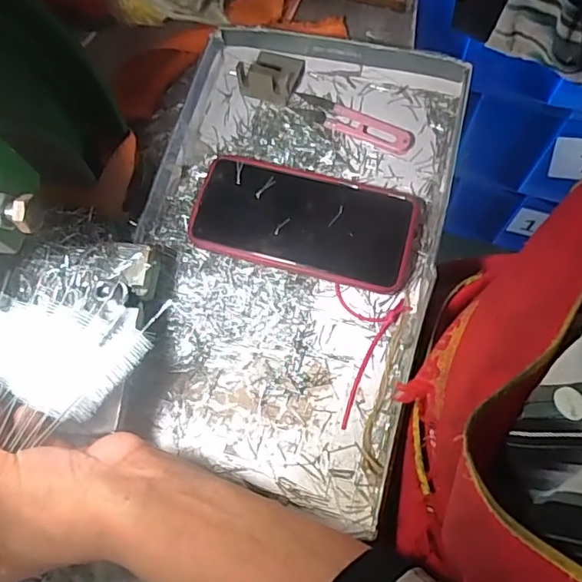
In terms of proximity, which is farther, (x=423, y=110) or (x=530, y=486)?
(x=423, y=110)

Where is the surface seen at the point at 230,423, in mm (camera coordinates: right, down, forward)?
(-41, 91, 364)

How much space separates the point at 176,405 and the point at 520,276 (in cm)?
23.7

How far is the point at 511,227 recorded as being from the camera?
1025mm

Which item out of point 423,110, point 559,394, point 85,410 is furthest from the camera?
point 423,110

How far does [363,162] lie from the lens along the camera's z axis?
0.420 meters

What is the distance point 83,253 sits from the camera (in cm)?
33.4

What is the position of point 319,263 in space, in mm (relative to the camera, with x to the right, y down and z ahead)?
(21, -19, 380)

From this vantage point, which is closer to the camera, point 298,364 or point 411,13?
point 298,364

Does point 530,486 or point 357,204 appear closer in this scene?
point 530,486

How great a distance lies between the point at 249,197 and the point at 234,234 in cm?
3.1

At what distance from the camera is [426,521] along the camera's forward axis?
30.2 cm

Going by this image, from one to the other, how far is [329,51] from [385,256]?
18.3 centimetres

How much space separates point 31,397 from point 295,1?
395mm

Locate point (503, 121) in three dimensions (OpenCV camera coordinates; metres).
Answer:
(0.290, -0.231, 0.726)

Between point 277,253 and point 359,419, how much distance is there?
12.9cm

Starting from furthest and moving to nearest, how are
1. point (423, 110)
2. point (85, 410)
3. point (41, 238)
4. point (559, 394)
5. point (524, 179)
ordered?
1. point (524, 179)
2. point (423, 110)
3. point (41, 238)
4. point (85, 410)
5. point (559, 394)

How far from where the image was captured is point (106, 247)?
33.5cm

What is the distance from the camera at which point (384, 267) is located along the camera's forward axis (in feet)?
1.224

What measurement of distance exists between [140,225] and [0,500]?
0.211 m

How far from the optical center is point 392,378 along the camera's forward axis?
0.368 m

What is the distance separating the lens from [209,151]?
432 millimetres

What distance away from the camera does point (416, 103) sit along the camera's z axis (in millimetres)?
433
